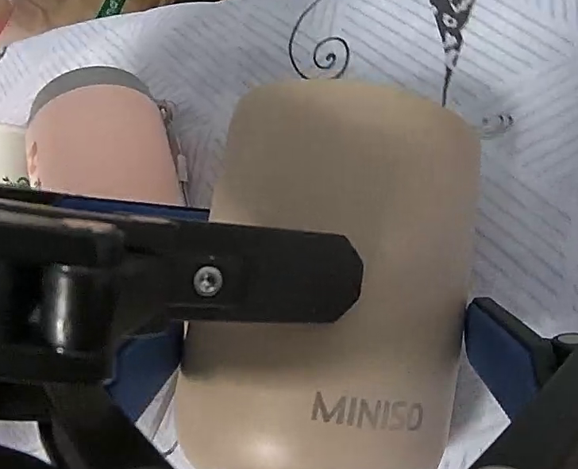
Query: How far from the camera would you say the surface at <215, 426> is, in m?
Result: 0.12m.
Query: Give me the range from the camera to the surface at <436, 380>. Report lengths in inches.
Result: 5in or so.
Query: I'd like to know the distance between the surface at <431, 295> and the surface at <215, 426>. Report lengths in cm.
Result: roughly 5cm
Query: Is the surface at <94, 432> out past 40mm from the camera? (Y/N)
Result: Y.
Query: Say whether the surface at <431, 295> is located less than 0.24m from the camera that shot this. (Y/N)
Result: Y.
